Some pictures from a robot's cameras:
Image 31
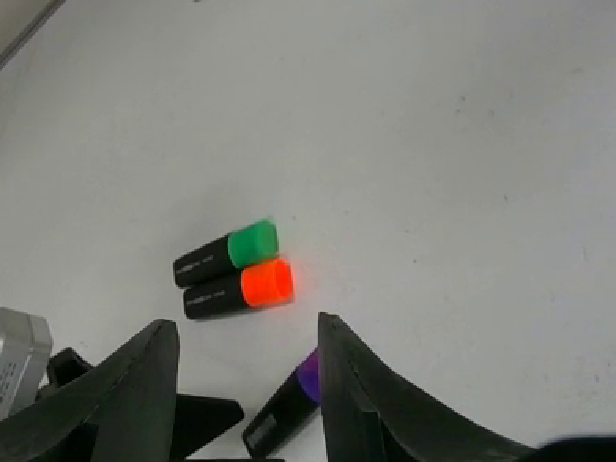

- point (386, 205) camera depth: 0.361 metres
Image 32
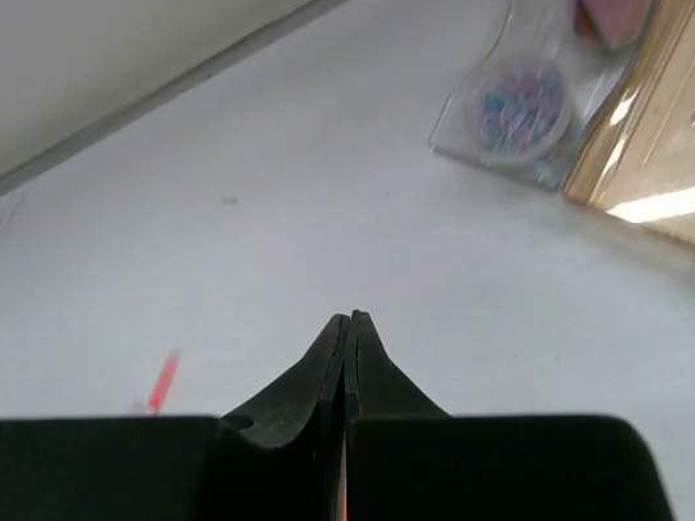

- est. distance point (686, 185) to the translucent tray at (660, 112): 0.046 metres
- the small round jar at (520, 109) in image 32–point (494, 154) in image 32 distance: 0.028 metres
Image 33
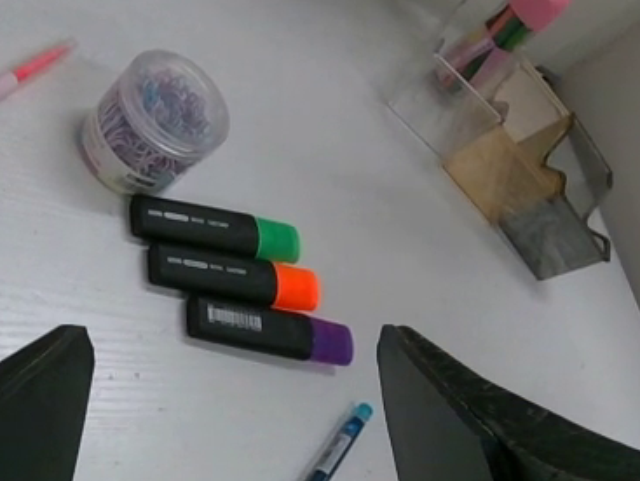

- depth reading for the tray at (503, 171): 0.587 metres
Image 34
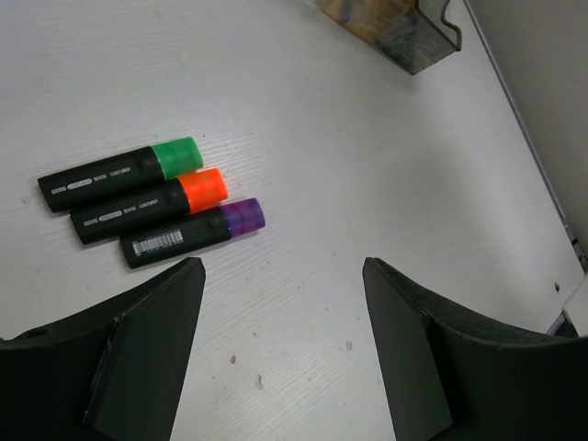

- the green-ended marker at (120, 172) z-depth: 0.240 metres
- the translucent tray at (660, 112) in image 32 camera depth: 0.286 metres
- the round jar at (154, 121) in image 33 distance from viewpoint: 0.322 metres
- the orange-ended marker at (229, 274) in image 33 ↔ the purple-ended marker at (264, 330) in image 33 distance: 0.035 metres
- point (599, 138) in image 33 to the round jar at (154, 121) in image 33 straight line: 0.743 metres
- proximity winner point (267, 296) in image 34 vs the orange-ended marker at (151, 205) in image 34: The orange-ended marker at (151, 205) in image 34
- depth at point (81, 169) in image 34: 0.231 metres
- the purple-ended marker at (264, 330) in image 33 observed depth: 0.358 metres
